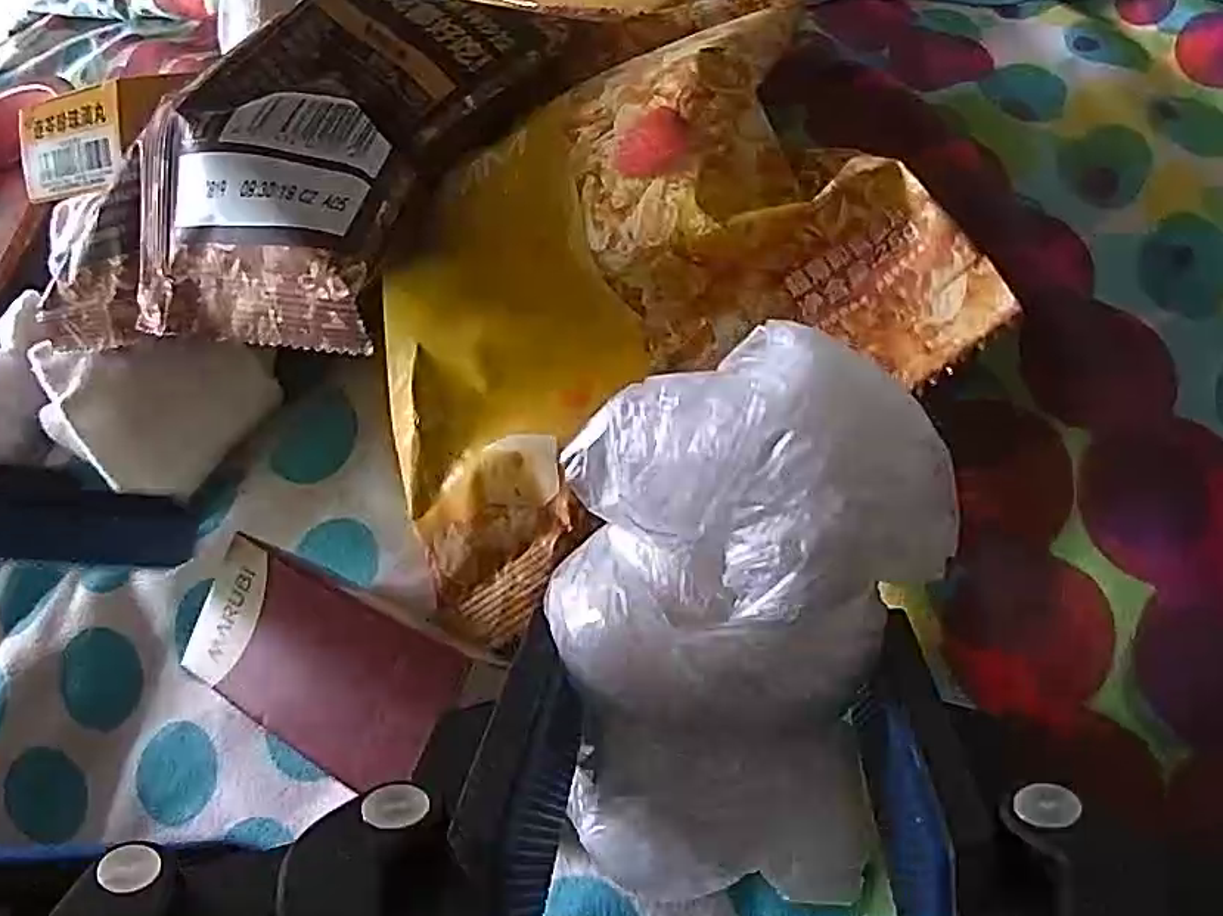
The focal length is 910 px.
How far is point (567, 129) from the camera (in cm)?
17.1
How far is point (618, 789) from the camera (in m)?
0.105
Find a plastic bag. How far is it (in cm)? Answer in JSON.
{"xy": [779, 483], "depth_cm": 9.4}
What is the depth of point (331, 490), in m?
0.189
